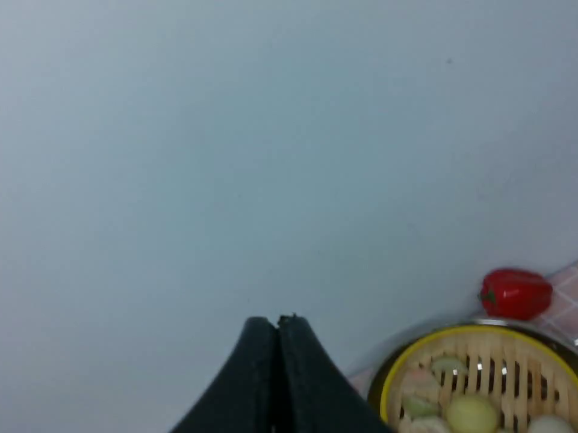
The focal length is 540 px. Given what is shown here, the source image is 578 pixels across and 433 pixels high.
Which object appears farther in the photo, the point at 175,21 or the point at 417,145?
the point at 417,145

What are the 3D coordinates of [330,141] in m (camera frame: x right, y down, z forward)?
(0.041, -0.075, 0.540)

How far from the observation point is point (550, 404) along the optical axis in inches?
22.30

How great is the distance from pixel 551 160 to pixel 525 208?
6.8 cm

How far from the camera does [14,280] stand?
0.503m

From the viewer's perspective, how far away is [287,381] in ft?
0.298

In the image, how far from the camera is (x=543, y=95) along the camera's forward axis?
23.93 inches

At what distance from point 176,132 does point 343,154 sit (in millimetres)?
175

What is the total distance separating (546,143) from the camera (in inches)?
25.67

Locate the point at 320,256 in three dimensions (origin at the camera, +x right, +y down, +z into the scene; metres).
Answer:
(0.036, 0.046, 0.627)

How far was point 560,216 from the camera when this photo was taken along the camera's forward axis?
740mm

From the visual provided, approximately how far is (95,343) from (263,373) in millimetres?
547

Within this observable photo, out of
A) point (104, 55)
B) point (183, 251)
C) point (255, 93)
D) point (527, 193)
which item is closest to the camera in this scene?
point (104, 55)

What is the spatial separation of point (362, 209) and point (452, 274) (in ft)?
0.667

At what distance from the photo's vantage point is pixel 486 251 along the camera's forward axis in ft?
2.395

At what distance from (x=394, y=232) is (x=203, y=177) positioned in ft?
0.825

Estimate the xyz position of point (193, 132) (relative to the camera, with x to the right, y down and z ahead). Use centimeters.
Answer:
(-8.4, -7.5, 47.8)

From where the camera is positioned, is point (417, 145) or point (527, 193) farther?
point (527, 193)

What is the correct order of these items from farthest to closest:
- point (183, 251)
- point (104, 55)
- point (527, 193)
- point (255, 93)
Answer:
point (527, 193), point (183, 251), point (255, 93), point (104, 55)

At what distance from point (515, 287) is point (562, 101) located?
244 mm

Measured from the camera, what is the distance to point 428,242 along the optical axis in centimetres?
67.9

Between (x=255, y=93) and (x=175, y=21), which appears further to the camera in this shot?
(x=255, y=93)

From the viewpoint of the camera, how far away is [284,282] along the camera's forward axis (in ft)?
2.067
